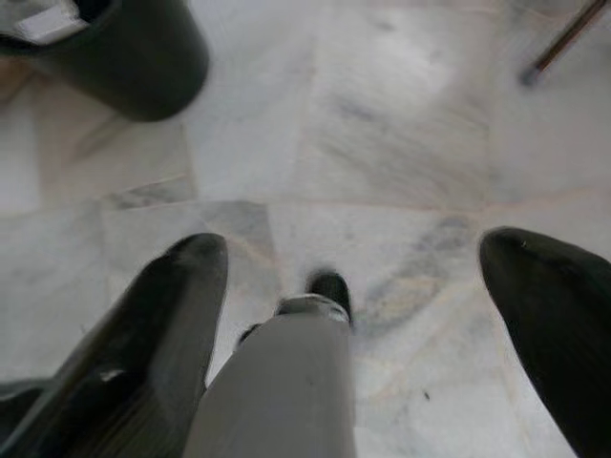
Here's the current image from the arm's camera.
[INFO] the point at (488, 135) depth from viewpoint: 25.7 inches.
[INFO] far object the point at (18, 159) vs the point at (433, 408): The point at (18, 159).
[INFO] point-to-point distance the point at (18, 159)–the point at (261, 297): 24.9 inches.
